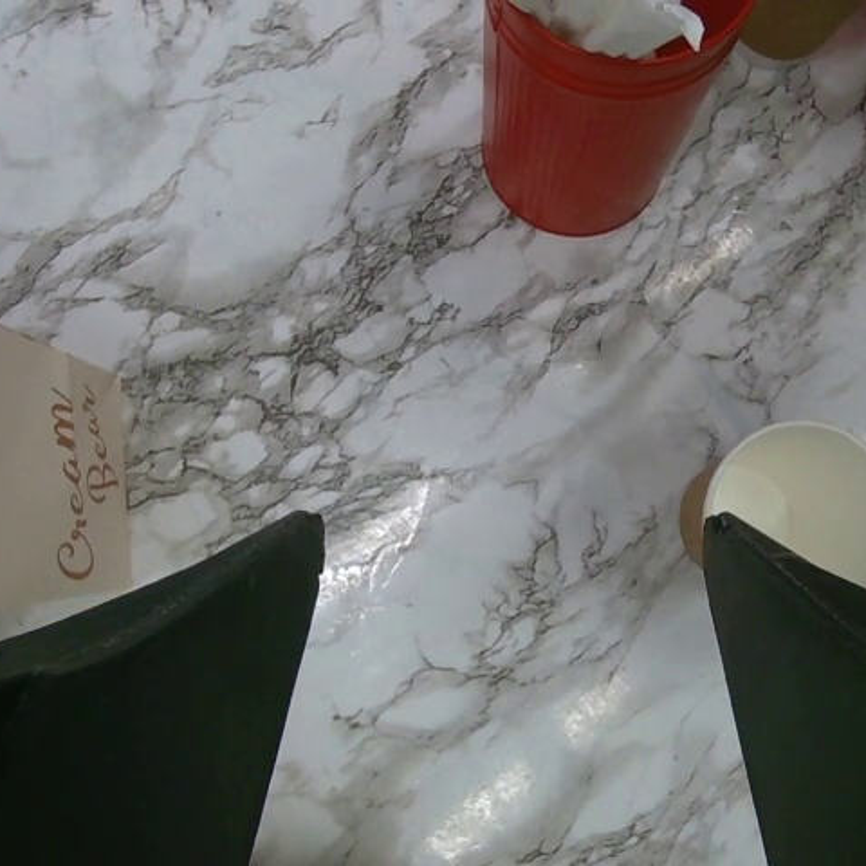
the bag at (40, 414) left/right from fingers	206 mm to the left
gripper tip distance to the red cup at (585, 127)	206 mm
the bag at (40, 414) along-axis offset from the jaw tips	118 mm
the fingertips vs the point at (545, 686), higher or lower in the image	higher
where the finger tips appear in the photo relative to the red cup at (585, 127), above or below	below
